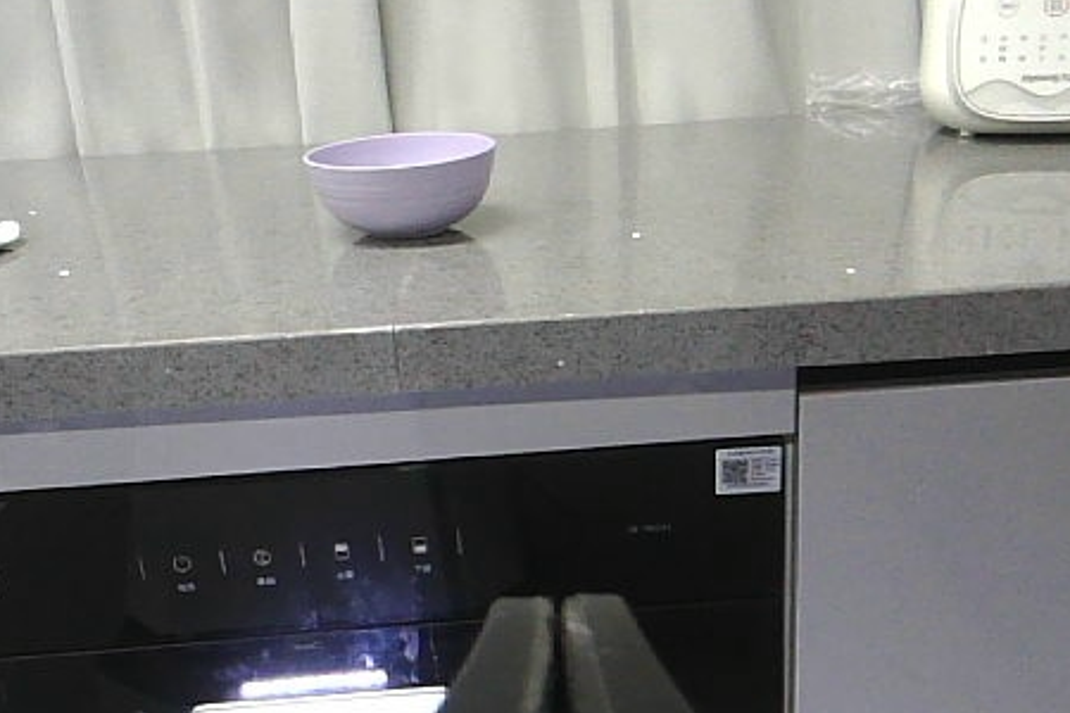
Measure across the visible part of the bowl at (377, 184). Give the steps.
True span ≈ 11.7 cm
Edge pixels: (312, 184), (488, 184)
Apparent span = 488 - 312 = 176 px
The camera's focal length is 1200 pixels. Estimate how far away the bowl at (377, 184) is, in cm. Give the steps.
Depth = focal length * true span / apparent span = 1200 * 11.7 / 176 = 79.8 cm
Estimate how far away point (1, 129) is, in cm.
123.8
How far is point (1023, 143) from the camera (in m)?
1.02
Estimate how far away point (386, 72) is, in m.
1.23
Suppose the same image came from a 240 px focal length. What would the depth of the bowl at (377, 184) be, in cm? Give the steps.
Depth = focal length * true span / apparent span = 240 * 11.7 / 176 = 16.0 cm
